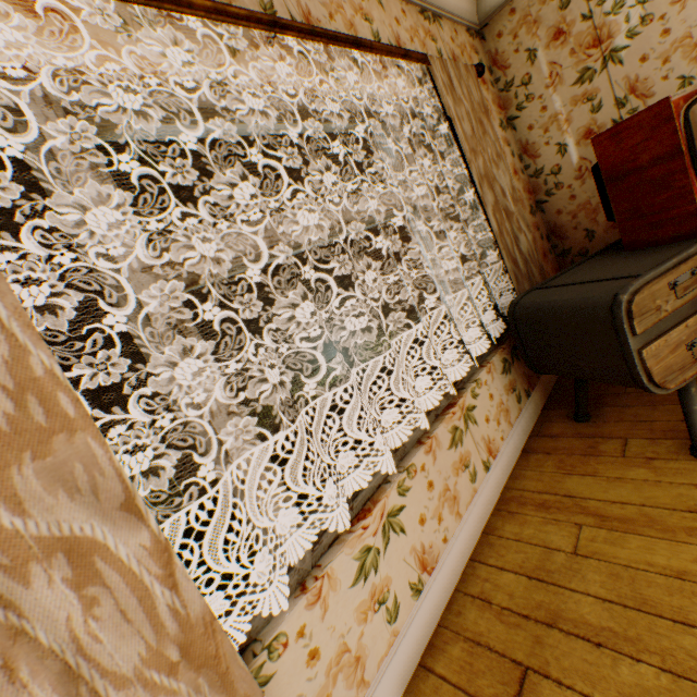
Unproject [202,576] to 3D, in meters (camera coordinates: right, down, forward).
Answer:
(-3.92, 6.10, 9.32)

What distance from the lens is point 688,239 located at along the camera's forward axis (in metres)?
1.73

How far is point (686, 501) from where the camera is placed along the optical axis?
153cm

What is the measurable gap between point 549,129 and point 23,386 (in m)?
3.98

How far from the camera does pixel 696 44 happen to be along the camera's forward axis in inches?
94.9

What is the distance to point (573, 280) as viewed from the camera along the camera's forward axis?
196 cm

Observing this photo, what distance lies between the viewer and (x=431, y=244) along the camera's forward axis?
2.21 meters

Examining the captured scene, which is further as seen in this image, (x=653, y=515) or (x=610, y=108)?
(x=610, y=108)

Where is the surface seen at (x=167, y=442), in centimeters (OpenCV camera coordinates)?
(-1489, 773, 2861)

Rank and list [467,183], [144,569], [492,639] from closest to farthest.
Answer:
[144,569]
[492,639]
[467,183]

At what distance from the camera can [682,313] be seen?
1.58m

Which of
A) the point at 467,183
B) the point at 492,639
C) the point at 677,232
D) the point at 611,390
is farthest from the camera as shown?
the point at 467,183

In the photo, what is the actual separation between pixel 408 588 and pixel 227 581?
932 centimetres

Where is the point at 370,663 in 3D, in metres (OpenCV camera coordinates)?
(0.08, 1.15, 1.27)

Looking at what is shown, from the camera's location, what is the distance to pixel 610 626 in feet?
4.08

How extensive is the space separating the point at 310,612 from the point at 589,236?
12.2 ft

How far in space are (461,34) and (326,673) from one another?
165 inches

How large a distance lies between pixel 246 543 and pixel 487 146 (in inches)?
432

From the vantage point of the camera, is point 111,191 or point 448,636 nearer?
point 111,191

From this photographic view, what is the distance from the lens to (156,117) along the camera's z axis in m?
1.18

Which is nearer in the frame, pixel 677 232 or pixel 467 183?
pixel 677 232

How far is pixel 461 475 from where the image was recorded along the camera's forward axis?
6.04ft

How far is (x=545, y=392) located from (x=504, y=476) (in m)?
0.97
